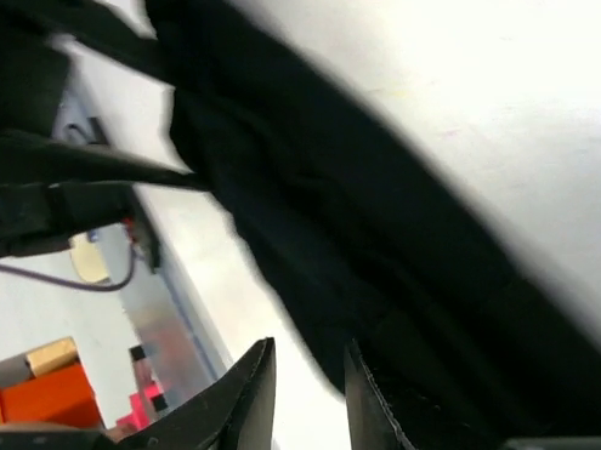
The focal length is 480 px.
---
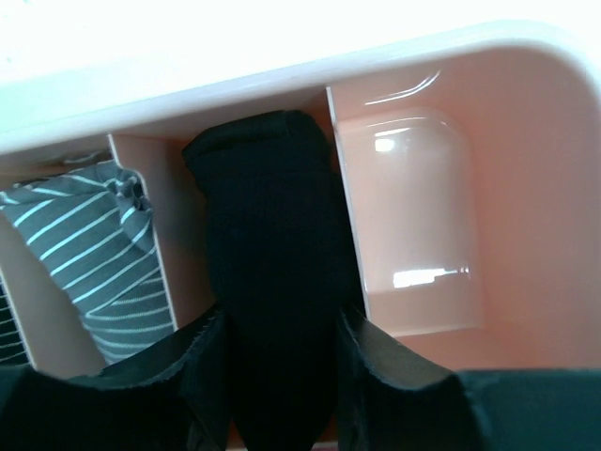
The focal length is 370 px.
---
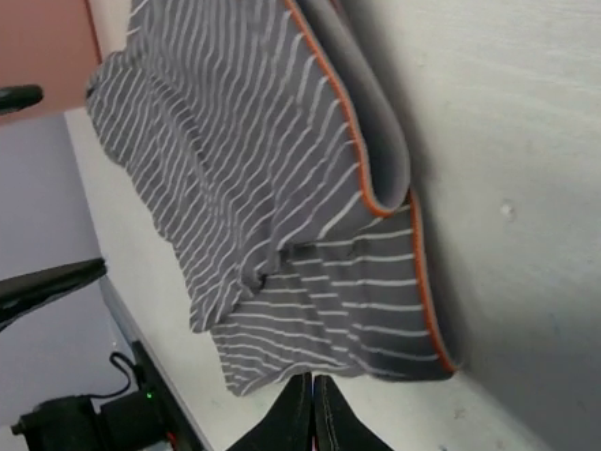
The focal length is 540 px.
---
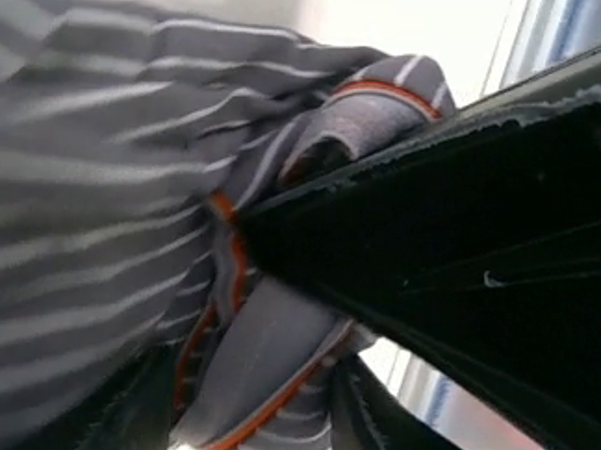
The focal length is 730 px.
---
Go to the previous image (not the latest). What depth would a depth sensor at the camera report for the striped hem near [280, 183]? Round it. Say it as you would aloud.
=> Eighteen centimetres
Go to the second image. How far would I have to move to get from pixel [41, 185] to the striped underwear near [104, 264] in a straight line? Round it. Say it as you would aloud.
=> Three centimetres
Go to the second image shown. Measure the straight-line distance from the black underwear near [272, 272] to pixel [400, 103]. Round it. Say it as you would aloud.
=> Eight centimetres
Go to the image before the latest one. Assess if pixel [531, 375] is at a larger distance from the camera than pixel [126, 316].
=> No
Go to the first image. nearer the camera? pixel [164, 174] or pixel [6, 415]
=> Pixel [164, 174]
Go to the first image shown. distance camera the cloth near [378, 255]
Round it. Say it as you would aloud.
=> Fourteen centimetres
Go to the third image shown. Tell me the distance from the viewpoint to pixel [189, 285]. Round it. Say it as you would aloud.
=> Thirty-two centimetres
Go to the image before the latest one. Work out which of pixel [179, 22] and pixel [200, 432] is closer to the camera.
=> Pixel [179, 22]
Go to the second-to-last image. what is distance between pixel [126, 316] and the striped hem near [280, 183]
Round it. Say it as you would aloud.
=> Fifty-seven centimetres
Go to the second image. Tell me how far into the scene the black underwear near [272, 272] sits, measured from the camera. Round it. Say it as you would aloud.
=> Eleven centimetres
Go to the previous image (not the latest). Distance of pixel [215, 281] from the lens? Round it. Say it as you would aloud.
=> Twenty-eight centimetres
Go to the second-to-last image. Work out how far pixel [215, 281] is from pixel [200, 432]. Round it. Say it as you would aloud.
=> Twenty-nine centimetres
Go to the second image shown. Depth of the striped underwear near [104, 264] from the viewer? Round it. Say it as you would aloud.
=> Twelve centimetres
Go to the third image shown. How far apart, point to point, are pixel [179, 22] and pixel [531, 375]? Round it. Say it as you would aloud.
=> Eighteen centimetres
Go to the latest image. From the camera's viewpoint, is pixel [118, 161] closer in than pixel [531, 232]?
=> No
